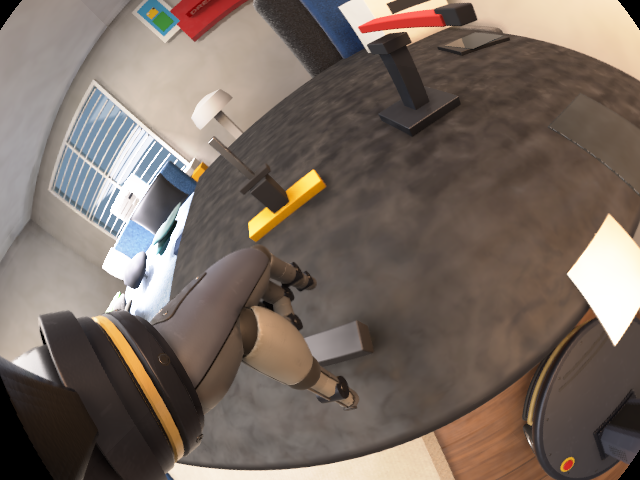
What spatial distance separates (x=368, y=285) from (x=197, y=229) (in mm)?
596

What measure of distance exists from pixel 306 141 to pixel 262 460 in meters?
0.60

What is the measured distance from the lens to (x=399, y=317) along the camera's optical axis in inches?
7.98

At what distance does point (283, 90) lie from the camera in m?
2.01

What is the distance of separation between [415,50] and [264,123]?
2.114 ft

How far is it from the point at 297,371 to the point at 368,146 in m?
0.36

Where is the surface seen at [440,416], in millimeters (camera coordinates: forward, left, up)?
(132, -99, -146)

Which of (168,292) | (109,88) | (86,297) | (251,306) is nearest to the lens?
(251,306)

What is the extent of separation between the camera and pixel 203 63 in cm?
156.3

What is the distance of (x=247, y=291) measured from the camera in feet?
0.33

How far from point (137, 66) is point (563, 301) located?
9.558 feet

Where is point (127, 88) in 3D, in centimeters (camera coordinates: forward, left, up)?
(138.4, 194.9, 153.4)

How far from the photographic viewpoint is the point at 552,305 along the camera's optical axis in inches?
4.67

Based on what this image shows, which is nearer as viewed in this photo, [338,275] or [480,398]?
[480,398]

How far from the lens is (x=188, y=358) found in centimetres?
5.9

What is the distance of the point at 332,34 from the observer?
74.0 centimetres

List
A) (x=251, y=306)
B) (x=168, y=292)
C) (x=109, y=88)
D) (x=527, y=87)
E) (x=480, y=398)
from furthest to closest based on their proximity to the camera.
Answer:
(x=109, y=88) → (x=168, y=292) → (x=527, y=87) → (x=480, y=398) → (x=251, y=306)

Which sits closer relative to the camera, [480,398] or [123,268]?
[480,398]

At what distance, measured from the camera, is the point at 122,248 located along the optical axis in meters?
2.08

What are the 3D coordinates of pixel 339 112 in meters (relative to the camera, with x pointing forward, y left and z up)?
(0.509, -0.048, 0.315)

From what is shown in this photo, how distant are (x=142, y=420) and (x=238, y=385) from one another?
286 mm

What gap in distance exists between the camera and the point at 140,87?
144.8 cm

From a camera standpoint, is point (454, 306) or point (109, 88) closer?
point (454, 306)
